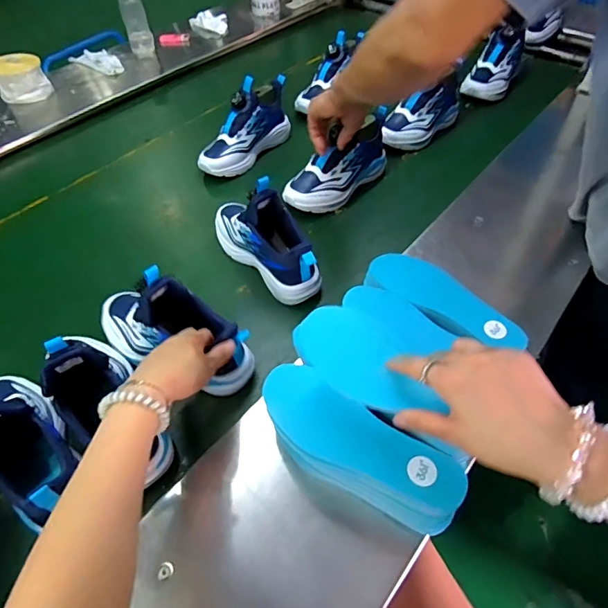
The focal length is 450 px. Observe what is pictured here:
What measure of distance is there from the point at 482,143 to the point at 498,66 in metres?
0.187

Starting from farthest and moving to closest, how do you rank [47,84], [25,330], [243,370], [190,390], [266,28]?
1. [266,28]
2. [47,84]
3. [25,330]
4. [243,370]
5. [190,390]

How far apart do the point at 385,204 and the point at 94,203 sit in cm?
56.3

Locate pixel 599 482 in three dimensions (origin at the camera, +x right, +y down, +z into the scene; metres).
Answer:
(0.187, 0.113, 0.282)

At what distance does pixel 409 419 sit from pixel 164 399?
21.5cm

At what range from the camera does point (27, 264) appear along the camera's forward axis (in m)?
0.787

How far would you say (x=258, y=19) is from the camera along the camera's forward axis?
1.275m

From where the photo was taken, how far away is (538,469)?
11.45 inches

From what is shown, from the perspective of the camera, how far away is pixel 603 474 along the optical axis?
0.922 feet

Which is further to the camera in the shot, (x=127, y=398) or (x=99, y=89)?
(x=99, y=89)

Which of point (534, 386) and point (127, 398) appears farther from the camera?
point (127, 398)

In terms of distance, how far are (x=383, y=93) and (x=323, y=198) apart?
1.042ft

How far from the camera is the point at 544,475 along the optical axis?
0.288 m

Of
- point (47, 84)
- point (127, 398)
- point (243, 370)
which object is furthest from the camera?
point (47, 84)

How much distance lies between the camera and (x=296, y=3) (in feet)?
4.337

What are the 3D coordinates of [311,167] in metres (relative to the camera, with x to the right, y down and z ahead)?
(0.013, -0.239, 0.780)

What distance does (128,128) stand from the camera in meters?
1.005

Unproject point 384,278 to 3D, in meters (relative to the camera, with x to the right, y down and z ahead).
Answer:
(0.110, -0.035, 0.609)

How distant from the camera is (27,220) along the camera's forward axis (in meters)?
0.814

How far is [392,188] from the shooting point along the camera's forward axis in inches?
34.61

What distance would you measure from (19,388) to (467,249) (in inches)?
26.45

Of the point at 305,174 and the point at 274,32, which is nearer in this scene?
the point at 305,174

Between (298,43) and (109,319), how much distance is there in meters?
1.105
